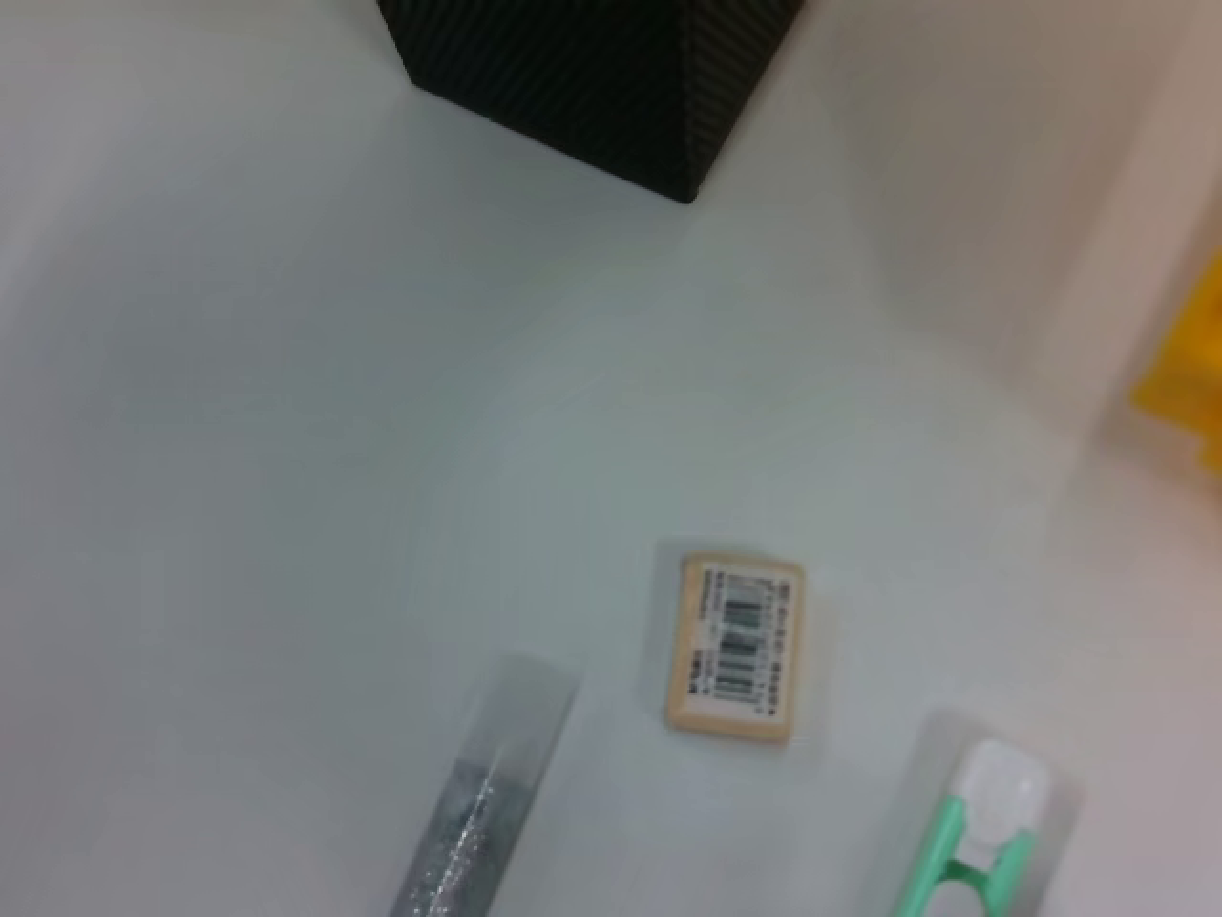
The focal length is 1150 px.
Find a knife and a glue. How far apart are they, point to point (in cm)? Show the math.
Knife: pixel (974, 841), depth ≈ 19.4 cm
Glue: pixel (478, 822), depth ≈ 21.1 cm
Difference in the image plane ≈ 8.5 cm
Depth difference = 21.1 - 19.4 = 1.7 cm
Total distance = √(difference in the image plane² + depth difference²) = √(8.5² + 1.7²) = 8.7 cm
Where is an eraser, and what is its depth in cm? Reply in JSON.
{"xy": [736, 644], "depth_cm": 20.6}
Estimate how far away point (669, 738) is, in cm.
21.3
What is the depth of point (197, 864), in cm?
21.5
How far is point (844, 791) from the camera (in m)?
0.208
